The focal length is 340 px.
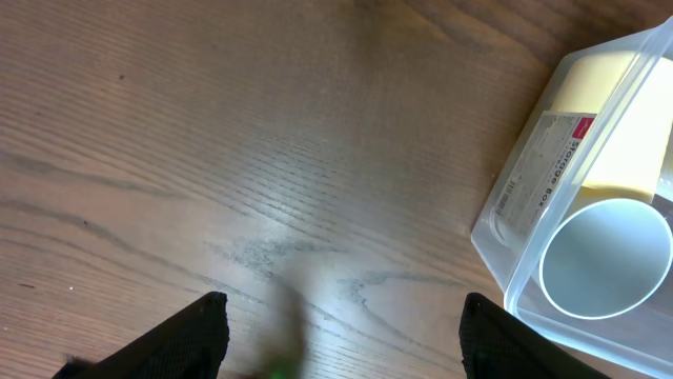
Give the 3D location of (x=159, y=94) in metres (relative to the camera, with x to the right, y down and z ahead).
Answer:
(-0.137, -0.073, 0.259)

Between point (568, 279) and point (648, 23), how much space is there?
0.631 feet

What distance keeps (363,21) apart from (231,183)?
15.9cm

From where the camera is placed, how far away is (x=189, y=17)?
0.244m

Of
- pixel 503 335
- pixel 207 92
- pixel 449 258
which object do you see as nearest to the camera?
pixel 503 335

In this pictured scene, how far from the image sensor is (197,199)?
0.282 meters

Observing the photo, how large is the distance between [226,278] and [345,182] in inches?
5.39

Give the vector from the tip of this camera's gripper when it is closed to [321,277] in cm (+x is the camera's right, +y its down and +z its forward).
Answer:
(-1.5, 4.3, 20.5)

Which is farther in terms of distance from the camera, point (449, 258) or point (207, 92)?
point (449, 258)

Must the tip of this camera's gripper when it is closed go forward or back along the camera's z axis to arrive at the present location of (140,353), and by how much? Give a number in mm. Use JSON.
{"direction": "back", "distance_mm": 33}

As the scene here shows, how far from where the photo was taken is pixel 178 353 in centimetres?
7.3

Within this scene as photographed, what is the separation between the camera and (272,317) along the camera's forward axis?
12.31 inches

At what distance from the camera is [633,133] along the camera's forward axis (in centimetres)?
19.1

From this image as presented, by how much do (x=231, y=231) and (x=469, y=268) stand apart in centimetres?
20.7

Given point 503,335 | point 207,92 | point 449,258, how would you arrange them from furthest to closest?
point 449,258, point 207,92, point 503,335

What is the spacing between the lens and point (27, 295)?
0.310m

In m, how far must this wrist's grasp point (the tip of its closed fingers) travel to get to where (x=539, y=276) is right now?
0.152

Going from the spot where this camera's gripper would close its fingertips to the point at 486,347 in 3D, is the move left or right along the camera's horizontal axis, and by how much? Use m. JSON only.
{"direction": "right", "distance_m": 0.035}

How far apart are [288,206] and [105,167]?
15.2cm

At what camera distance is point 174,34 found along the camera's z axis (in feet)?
0.810

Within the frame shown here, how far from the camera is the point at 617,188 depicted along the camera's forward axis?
193 millimetres

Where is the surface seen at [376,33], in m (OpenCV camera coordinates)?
(0.027, -0.113, 0.245)

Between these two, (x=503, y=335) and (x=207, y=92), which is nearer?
(x=503, y=335)

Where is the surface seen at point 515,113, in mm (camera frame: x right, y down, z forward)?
(135, -59, 260)

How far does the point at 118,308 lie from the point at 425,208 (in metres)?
0.293

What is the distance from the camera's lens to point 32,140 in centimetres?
26.9
